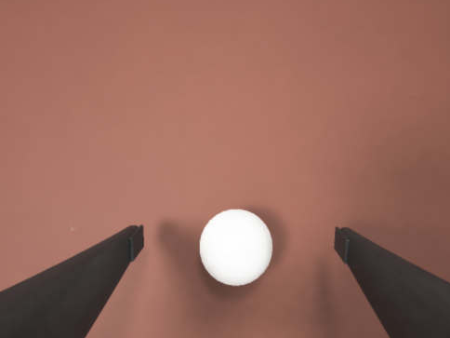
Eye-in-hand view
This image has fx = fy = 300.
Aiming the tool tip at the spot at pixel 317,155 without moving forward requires 0.054 m right and 0.036 m up.
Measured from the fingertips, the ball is 0.014 m away.
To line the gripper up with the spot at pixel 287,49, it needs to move 0.036 m right.
